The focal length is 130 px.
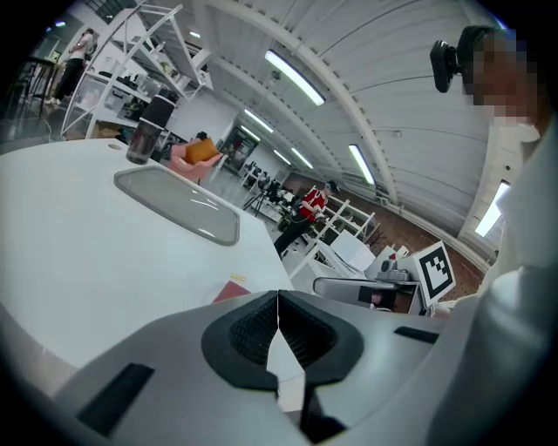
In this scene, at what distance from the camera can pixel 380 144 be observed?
1959 mm

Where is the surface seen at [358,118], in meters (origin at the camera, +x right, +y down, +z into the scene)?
(1.335, -1.737, 1.647)

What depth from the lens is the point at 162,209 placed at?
0.774 feet

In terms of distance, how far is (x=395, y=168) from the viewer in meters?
2.17

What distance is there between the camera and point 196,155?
1851 mm

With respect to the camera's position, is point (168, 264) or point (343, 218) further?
point (343, 218)

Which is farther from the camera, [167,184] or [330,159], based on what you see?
[330,159]

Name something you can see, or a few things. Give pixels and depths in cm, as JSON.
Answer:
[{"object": "meat", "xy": [228, 292], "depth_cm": 18.0}]

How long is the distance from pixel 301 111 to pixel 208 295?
3972mm

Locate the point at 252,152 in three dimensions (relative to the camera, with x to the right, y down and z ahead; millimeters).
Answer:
(-1022, -2773, 4786)

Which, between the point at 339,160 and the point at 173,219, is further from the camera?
the point at 339,160

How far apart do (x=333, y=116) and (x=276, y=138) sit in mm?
2848

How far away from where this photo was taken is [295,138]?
4.38 metres

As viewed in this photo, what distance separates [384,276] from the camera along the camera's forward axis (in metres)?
0.16

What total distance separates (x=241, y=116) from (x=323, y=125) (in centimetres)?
330.5

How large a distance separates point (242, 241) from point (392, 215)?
13.758ft

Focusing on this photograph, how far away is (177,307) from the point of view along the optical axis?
0.410ft

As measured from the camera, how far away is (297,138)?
4271 mm
